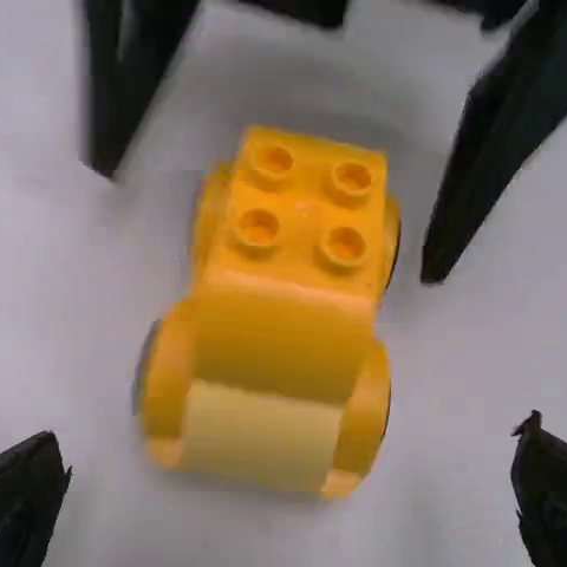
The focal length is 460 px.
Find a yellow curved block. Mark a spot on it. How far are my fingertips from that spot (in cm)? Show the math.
Where the fingertips would meet: pixel (288, 455), depth: about 9.5 cm
Yellow curved block: pixel (265, 386), depth: about 10.1 cm
Forward = object depth - fingertip depth = 10.1 - 9.5 = 0.6 cm
Right of the fingertips: about -0.5 cm
Down from the fingertips: about -1.3 cm
Total distance = sqrt(forward^2 + right^2 + down^2) = sqrt(0.6^2 + (-0.5)^2 + (-1.3)^2) = 1.5 cm
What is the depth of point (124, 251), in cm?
15.7
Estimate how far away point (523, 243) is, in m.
0.179
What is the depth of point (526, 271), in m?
0.173
